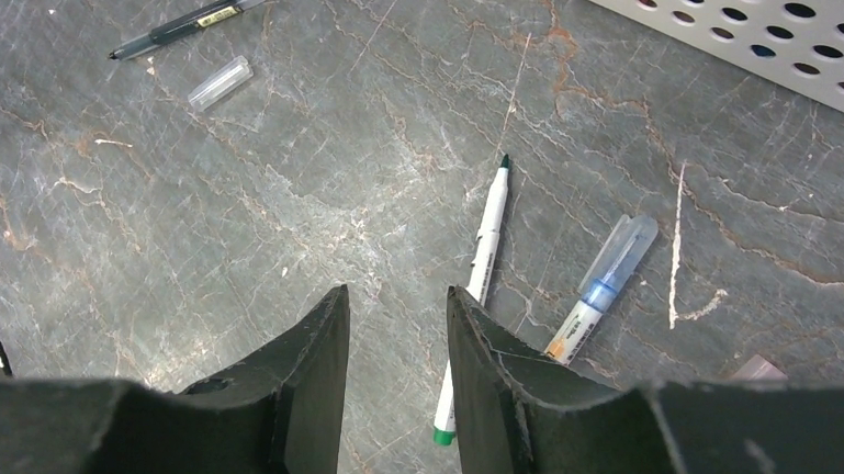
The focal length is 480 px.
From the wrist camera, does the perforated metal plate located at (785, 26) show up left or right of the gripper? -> right
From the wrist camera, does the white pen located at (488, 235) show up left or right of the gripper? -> right
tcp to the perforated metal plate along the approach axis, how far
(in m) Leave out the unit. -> 0.065
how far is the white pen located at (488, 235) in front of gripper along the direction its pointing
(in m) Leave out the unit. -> 0.056
